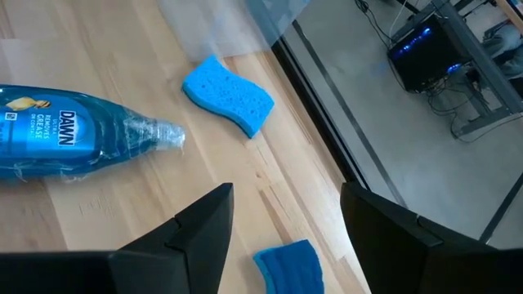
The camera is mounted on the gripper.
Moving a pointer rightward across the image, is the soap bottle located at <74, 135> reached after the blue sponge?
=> no
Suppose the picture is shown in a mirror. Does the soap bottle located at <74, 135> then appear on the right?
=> yes
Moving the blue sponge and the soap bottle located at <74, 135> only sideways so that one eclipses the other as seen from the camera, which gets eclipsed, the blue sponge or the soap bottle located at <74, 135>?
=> the blue sponge
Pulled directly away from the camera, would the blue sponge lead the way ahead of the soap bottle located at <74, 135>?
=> yes
